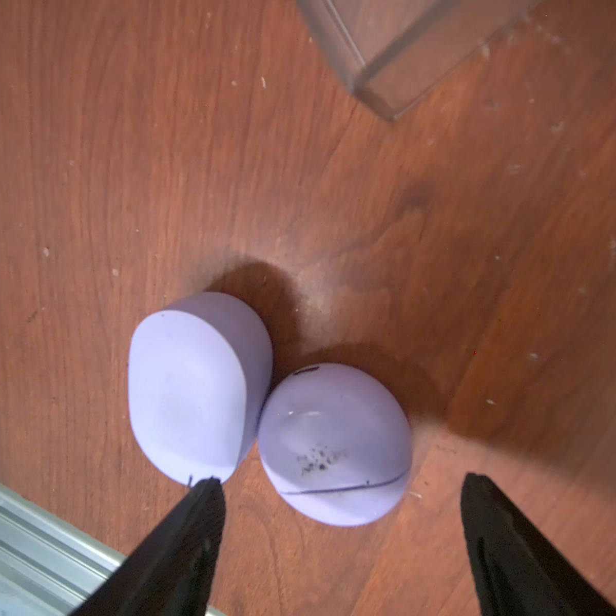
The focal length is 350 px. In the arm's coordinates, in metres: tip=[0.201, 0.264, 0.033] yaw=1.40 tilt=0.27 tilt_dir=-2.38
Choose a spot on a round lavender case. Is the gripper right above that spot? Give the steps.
Round lavender case: pixel (332, 442)
Where the gripper would land: (349, 496)
Offset right in the image ≈ -0.006 m
Offset up in the image ≈ 0.014 m
Image right, in the arm's axes = (cos(yaw), sin(yaw)) = (cos(1.40), sin(1.40)) = (0.170, 0.985)
Image up, in the arm's axes = (-sin(yaw), cos(yaw)) = (-0.985, 0.170)
Move = offset right · image right + offset up · image up = -0.006 · (0.170, 0.985) + 0.014 · (-0.985, 0.170) = (-0.015, -0.004) m
Goal = tip + move = (0.201, 0.264) + (-0.015, -0.004) = (0.186, 0.260) m
Length of the move = √((-0.015)² + (-0.004)²) = 0.016 m
Lined up (within 0.02 m)? 0.016 < 0.02, so yes
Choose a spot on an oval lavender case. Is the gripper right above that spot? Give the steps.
Oval lavender case: pixel (194, 395)
Where the gripper would land: (349, 496)
Offset right in the image ≈ -0.046 m
Offset up in the image ≈ 0.024 m
Image right, in the arm's axes = (cos(yaw), sin(yaw)) = (cos(1.40), sin(1.40)) = (0.170, 0.985)
Image up, in the arm's axes = (-sin(yaw), cos(yaw)) = (-0.985, 0.170)
Move = offset right · image right + offset up · image up = -0.046 · (0.170, 0.985) + 0.024 · (-0.985, 0.170) = (-0.031, -0.041) m
Goal = tip + move = (0.201, 0.264) + (-0.031, -0.041) = (0.170, 0.223) m
Length of the move = √((-0.031)² + (-0.041)²) = 0.051 m
Lined up (within 0.02 m)? 0.051 ≥ 0.02, so no
